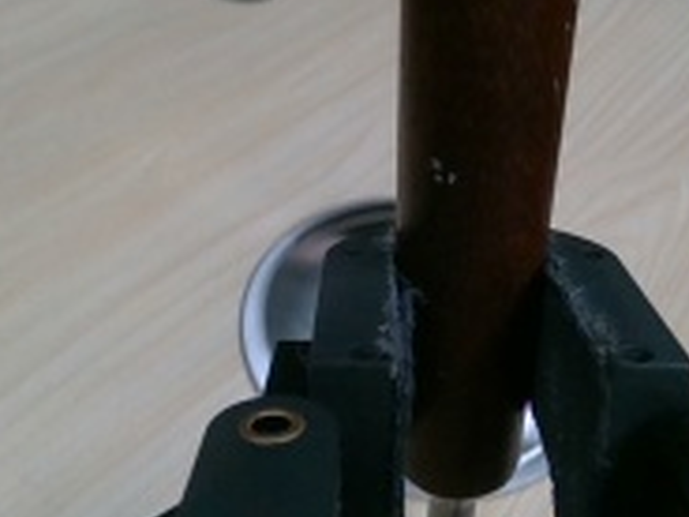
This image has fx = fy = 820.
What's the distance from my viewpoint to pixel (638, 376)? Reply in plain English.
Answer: It's roughly 7.3 cm from the lens.
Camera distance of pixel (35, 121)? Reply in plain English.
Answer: Depth: 38.5 cm.
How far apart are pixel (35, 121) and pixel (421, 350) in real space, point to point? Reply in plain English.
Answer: It's about 33.5 cm.
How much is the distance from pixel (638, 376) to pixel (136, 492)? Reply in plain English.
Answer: Straight line: 22.9 cm.
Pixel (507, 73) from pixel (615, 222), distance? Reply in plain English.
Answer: The distance is about 33.9 cm.
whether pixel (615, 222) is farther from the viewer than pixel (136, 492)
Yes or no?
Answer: Yes.
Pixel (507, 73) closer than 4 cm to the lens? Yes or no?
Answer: No.
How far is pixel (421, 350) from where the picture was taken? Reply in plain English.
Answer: It's 9.6 cm away.
